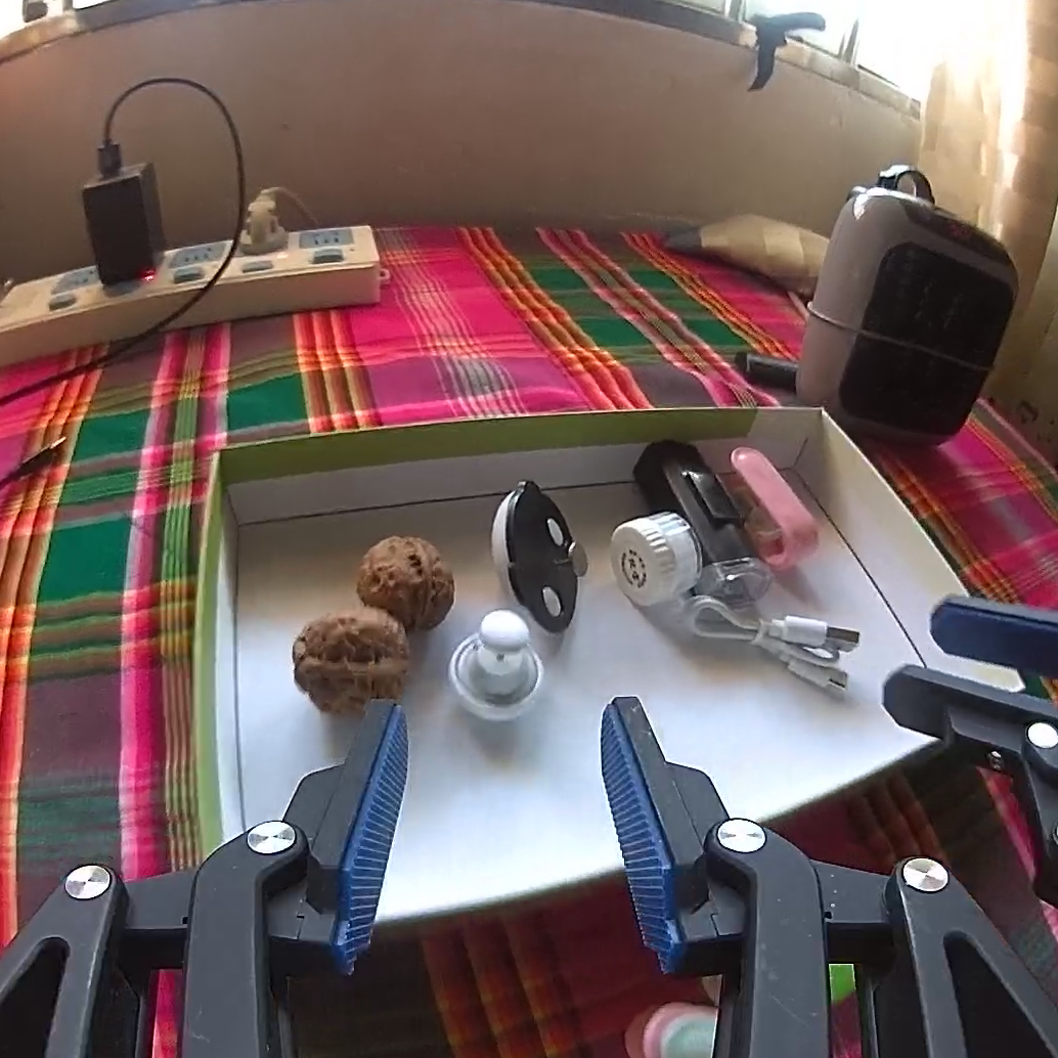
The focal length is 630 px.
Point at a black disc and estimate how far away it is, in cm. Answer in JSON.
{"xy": [537, 557], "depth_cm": 18.1}
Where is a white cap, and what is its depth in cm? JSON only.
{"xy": [645, 559], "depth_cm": 19.0}
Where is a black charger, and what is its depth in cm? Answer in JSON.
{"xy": [125, 223], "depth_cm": 26.9}
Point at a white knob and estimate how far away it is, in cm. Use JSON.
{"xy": [495, 662], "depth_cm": 16.0}
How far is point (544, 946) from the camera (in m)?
0.130
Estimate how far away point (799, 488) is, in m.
0.253
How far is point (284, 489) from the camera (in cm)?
20.0
